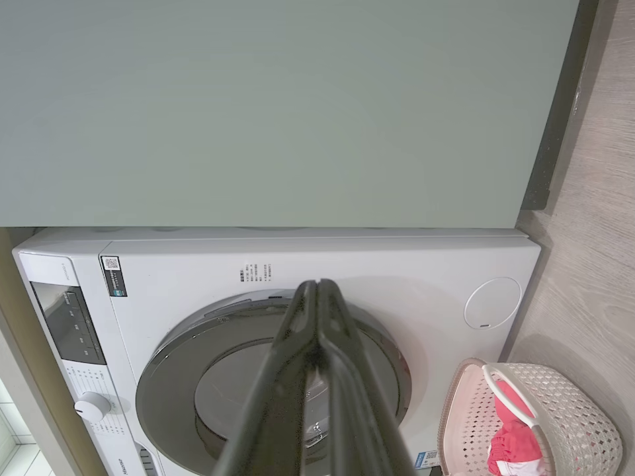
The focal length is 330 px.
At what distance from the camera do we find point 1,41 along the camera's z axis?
0.370 meters

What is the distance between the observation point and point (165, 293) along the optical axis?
49.9 cm

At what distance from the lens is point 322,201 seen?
494mm

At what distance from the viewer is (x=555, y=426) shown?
0.411 meters

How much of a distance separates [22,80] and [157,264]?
0.272 m

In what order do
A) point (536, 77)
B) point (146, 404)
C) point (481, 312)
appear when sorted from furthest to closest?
point (481, 312), point (146, 404), point (536, 77)

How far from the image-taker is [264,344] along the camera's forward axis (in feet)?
1.811

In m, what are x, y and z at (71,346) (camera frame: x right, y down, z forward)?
(-0.421, 0.184, 0.530)

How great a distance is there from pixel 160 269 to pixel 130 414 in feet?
1.107

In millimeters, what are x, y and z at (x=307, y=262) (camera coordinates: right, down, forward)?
(-16, 39, 510)

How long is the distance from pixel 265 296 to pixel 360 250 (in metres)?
0.169

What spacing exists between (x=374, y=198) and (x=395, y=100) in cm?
13.7

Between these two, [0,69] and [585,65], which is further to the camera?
[585,65]

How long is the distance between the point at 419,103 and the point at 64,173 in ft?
1.606

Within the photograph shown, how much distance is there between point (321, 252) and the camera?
0.508 meters

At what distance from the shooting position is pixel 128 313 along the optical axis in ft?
1.659

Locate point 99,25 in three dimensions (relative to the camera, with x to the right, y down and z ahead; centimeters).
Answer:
(-25.2, -24.6, 38.3)

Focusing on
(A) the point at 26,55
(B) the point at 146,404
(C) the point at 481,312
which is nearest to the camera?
(A) the point at 26,55

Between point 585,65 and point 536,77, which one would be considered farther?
point 585,65

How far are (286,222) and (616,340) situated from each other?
1.710 ft

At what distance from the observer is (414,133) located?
18.84 inches

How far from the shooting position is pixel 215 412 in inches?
24.36
